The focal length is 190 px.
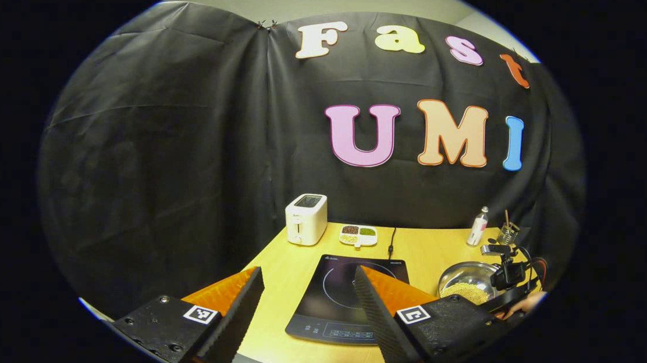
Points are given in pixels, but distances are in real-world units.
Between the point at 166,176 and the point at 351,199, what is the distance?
0.728 m

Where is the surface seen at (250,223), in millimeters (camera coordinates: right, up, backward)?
(-354, -234, -834)

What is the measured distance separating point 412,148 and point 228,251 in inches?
36.12

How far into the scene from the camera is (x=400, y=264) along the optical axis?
47.4 centimetres

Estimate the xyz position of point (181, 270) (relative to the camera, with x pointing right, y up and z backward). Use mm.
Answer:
(-473, -337, -418)

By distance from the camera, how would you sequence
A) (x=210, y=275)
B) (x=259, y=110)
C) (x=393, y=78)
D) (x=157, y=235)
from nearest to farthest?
1. (x=157, y=235)
2. (x=210, y=275)
3. (x=393, y=78)
4. (x=259, y=110)

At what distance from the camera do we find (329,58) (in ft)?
2.244

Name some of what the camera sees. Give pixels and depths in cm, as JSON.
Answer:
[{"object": "yellow table", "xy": [280, 277], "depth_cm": 47.7}]

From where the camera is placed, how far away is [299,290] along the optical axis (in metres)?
0.422

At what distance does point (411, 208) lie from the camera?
76.3cm

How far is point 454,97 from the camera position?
0.582 m

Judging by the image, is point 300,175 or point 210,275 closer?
point 210,275

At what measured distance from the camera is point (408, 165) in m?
0.724

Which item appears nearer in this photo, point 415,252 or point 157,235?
point 157,235

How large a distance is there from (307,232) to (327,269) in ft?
0.655

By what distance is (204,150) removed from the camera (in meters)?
0.529

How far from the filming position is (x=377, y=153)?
747 mm

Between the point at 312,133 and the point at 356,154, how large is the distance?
8.82 inches
